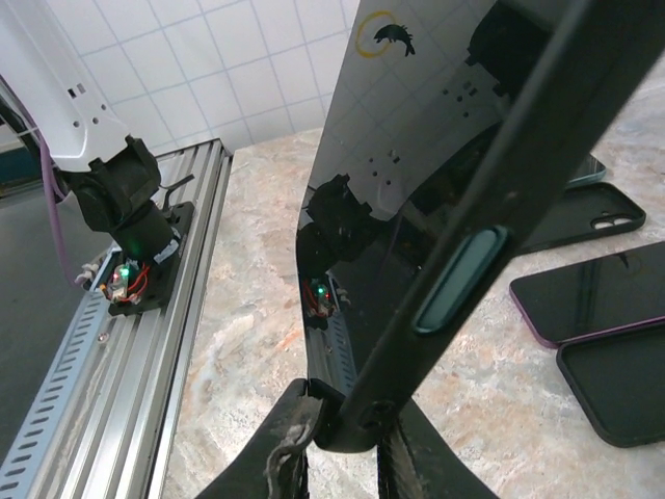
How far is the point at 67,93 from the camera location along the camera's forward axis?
0.366 metres

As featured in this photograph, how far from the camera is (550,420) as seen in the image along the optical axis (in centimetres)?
26.6

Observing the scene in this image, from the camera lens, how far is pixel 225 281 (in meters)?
0.451

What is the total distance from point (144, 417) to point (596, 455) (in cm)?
33.6

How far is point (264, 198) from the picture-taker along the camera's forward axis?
564 millimetres

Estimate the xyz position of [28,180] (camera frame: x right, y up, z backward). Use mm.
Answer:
(-587, 133, -767)

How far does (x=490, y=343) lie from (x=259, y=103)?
0.586 metres

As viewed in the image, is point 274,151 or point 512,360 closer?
point 512,360

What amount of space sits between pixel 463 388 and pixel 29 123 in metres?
0.438

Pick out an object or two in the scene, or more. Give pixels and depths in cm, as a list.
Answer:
- moulded button (457,279): 4.9 cm

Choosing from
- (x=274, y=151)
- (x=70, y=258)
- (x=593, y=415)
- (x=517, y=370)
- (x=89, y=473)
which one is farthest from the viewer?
(x=274, y=151)

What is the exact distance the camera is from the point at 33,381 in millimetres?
409

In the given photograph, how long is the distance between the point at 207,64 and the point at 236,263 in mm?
395

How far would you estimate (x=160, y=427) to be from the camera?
33.3 cm

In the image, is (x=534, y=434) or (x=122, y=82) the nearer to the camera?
(x=534, y=434)

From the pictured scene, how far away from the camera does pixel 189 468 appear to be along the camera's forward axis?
0.300 metres

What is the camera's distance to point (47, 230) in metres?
0.654

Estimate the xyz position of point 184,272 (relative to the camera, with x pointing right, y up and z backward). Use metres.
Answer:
(-0.178, -0.027, -0.475)
